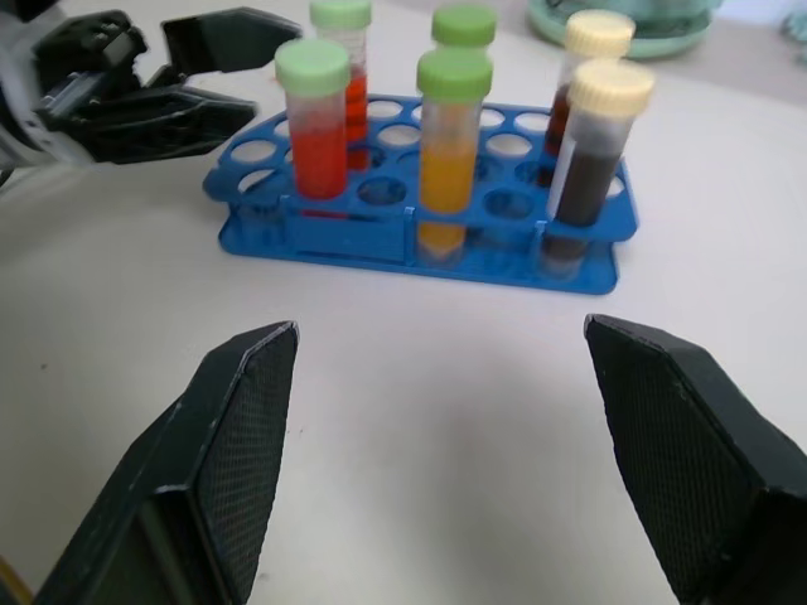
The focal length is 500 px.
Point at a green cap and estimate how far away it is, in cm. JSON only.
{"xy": [312, 68], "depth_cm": 21.7}
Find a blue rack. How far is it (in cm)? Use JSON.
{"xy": [272, 223], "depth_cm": 31.6}
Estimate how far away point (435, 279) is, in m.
0.292
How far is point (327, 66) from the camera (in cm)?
21.8
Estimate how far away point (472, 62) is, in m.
0.219
